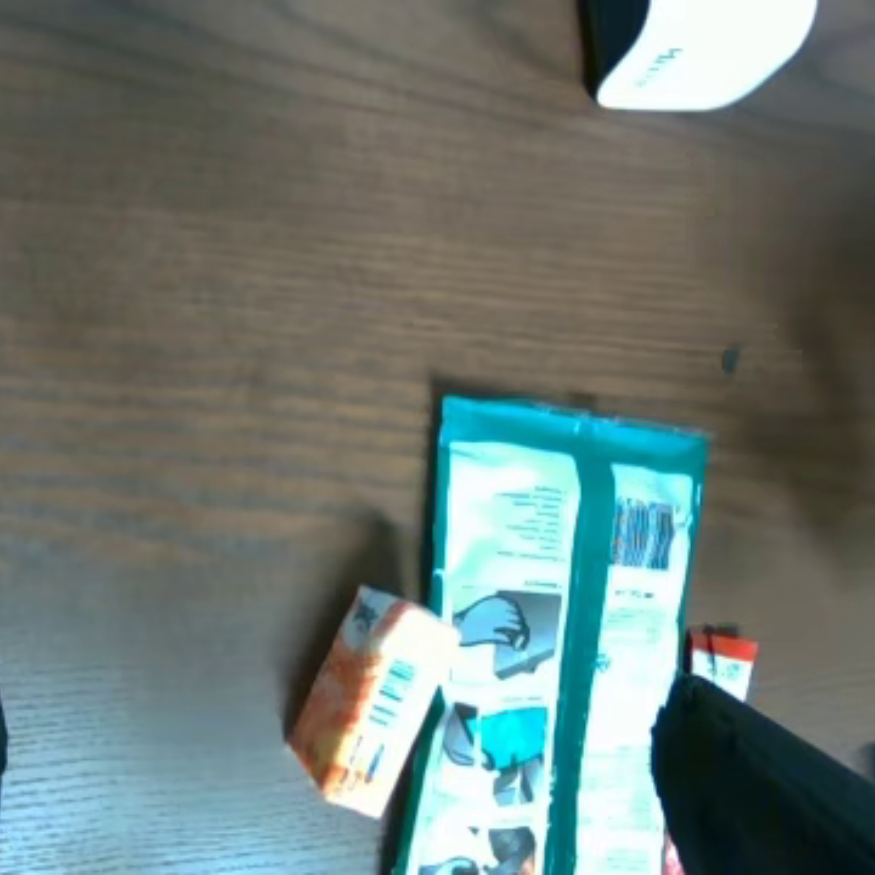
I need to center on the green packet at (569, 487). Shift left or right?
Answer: From what I can see, right.
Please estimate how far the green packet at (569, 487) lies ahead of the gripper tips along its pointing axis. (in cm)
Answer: The green packet at (569, 487): 22.8 centimeters.
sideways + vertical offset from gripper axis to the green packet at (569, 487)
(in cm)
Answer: The gripper should go 9.9 centimeters to the right and 9.8 centimeters down.
